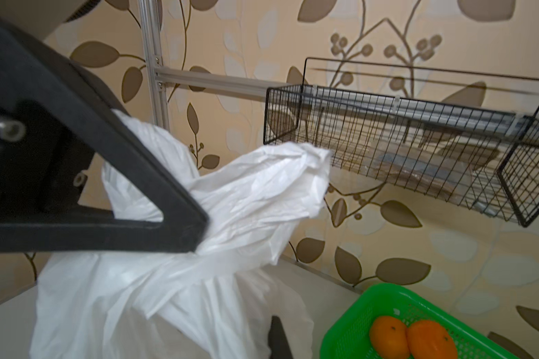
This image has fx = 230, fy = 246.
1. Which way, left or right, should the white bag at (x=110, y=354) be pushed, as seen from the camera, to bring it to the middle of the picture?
right
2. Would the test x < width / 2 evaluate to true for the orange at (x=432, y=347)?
no
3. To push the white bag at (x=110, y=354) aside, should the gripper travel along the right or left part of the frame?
left
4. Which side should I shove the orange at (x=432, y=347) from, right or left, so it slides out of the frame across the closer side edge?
left
